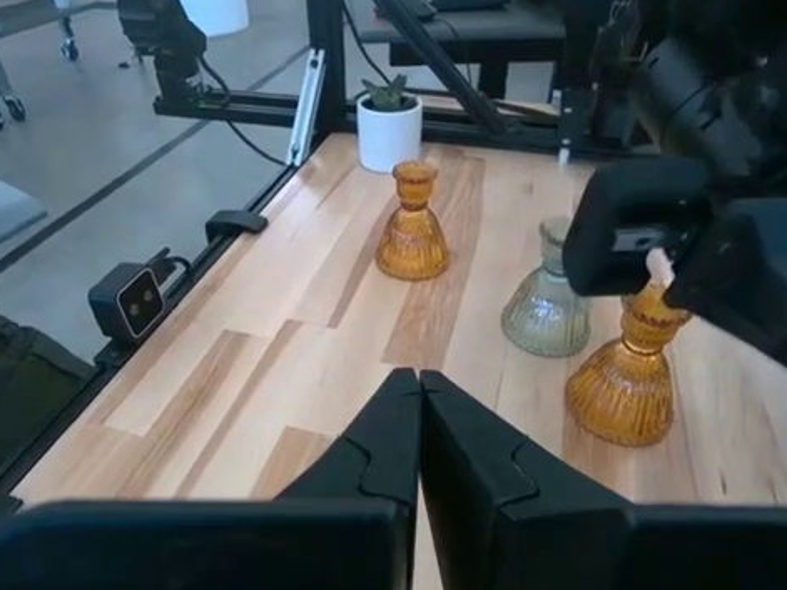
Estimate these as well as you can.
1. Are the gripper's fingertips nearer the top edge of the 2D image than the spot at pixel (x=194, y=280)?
No.
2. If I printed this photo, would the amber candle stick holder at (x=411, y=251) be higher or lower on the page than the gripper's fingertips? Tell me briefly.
The amber candle stick holder at (x=411, y=251) is higher in the photo.
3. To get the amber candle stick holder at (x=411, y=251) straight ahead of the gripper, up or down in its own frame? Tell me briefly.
Shift down.
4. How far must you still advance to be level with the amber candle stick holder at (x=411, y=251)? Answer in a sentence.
Moving straight along its axis, the tool tip reaches the level of the amber candle stick holder at (x=411, y=251) after 36.2 centimeters.
